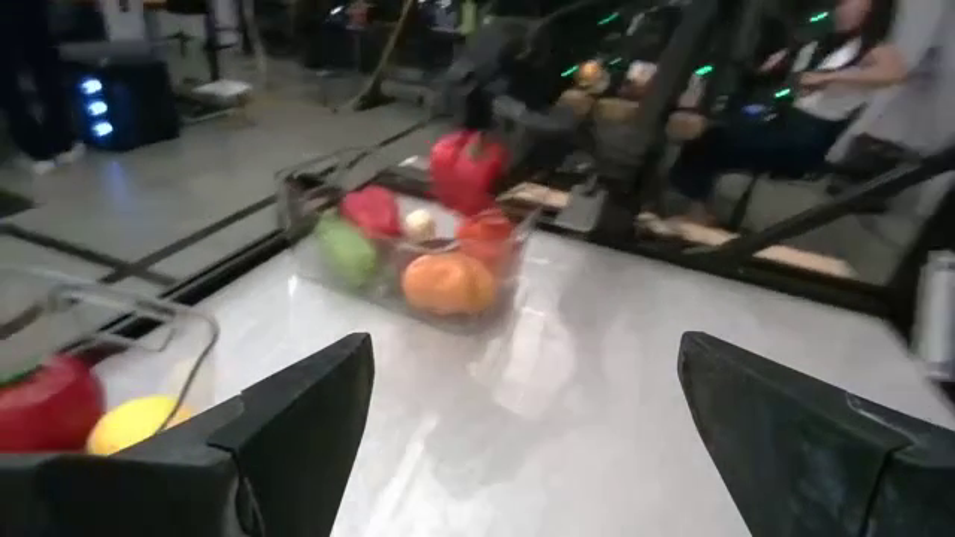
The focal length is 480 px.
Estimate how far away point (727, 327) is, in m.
0.559
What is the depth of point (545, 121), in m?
0.417
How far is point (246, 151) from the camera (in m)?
3.142
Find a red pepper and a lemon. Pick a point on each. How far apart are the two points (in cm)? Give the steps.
Red pepper: at (369, 203), depth ≈ 55.1 cm
Lemon: at (130, 422), depth ≈ 27.3 cm
Gap across the image ≈ 18.0 cm
Depth gap = 55.1 - 27.3 = 27.8 cm
Straight-line distance = √(gap across the image² + depth gap²) = √(18.0² + 27.8²) = 33.1 cm
